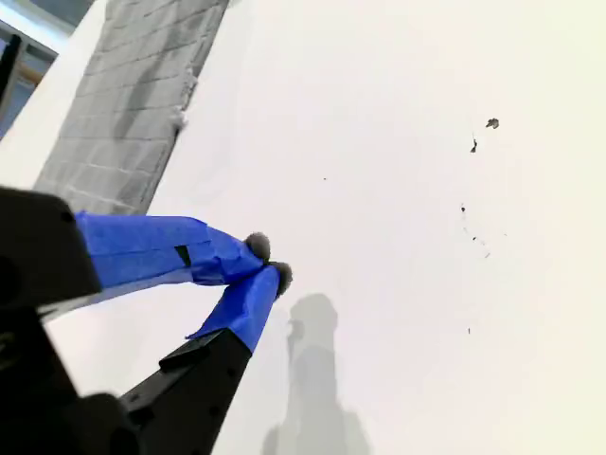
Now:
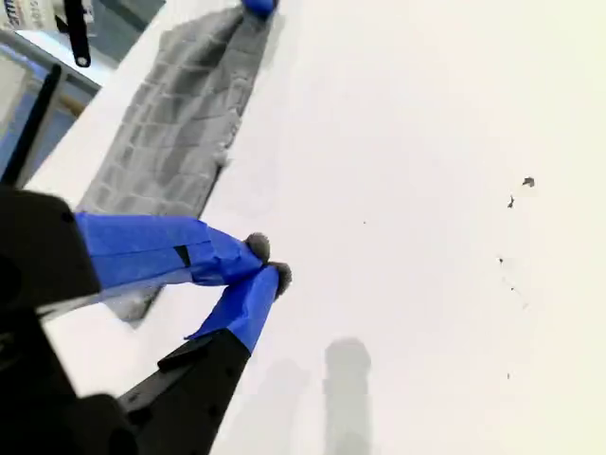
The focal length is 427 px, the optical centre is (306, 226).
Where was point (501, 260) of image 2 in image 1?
[463, 208]
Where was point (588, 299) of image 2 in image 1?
[551, 242]
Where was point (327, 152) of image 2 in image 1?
[286, 107]
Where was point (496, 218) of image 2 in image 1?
[457, 165]
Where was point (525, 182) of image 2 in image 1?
[489, 124]
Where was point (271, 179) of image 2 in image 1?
[230, 140]
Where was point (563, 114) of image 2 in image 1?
[527, 48]
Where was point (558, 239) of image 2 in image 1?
[520, 182]
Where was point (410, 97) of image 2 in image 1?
[370, 42]
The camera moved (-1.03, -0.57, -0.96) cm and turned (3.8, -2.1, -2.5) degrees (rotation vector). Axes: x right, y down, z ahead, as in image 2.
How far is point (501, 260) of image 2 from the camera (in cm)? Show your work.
Match in image 1: (463, 208)
Lens distortion: small
Without the rotation = (463, 208) rotated by (-3.8, 2.1, 2.5) degrees = (481, 244)
Disparity in x = 481 - 501 = -20 px
Pixels from centre = 481 - 306 = 175 px
Depth = (focal length * move right - pixels from centre * move ahead) / disparity = (427 * (-1.03) - 175 * (-0.96)) / (-20) = (-439.81 - (-168)) / (-20) = -271.81 / (-20) = 13.6 cm
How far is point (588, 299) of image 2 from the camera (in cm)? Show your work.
Match in image 1: (551, 242)
Lens distortion: small
Without the rotation = (551, 242) rotated by (-3.8, 2.1, 2.5) degrees = (572, 282)
Disparity in y = 282 - 299 = -17 px
Pixels from centre = 282 - 226 = 56 px
Depth = (focal length * move down - pixels from centre * move ahead) / disparity = (427 * (-0.57) - 56 * (-0.96)) / (-17) = (-243.39 - (-53.76)) / (-17) = -189.63 / (-17) = 11.2 cm
